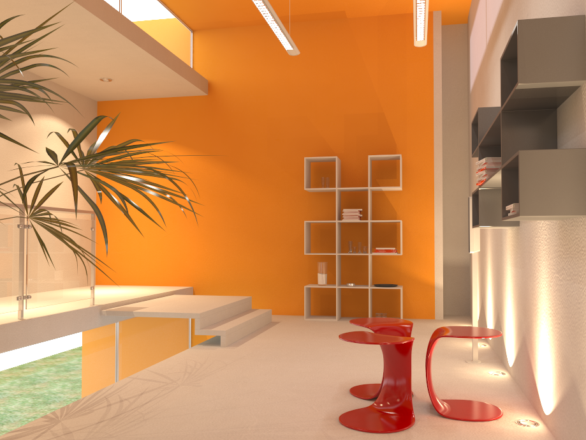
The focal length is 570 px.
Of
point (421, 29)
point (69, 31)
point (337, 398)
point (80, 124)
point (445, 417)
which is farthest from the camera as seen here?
point (80, 124)

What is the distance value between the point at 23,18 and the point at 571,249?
4898 millimetres

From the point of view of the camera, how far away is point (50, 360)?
4759mm

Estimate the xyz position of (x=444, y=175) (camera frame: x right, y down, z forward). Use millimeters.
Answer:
(2016, -592, 7496)

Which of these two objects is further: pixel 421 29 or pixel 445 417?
pixel 421 29

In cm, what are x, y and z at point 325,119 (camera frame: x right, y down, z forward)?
(42, -130, 736)

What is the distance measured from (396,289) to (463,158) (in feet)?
6.47

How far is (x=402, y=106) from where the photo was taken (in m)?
7.16

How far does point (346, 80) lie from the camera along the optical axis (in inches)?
288

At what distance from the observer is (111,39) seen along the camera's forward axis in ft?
18.4

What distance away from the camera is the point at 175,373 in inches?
162

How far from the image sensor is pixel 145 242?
7842 millimetres

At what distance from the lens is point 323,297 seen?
728 cm

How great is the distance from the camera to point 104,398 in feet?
11.3

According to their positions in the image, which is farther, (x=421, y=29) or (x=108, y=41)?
(x=108, y=41)

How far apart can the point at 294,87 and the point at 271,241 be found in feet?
6.69

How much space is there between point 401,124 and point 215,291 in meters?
3.27

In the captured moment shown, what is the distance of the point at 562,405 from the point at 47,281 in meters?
3.93

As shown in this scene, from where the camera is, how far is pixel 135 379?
155 inches

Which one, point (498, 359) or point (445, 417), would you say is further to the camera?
point (498, 359)

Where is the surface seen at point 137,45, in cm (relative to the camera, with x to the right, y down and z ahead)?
(-158, -178, 580)

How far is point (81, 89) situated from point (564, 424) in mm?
6881

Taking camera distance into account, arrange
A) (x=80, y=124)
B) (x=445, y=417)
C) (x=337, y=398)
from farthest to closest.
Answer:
(x=80, y=124) → (x=337, y=398) → (x=445, y=417)
